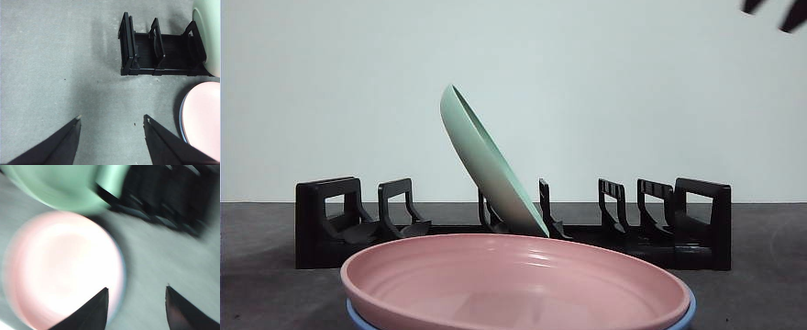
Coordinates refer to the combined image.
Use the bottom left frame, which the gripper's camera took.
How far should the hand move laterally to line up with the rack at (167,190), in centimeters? Right 5.0 cm
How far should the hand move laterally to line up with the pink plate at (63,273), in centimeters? Left 13.2 cm
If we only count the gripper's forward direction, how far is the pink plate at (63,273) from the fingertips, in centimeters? 21.0 cm
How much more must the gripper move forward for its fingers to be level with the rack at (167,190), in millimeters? 223 mm
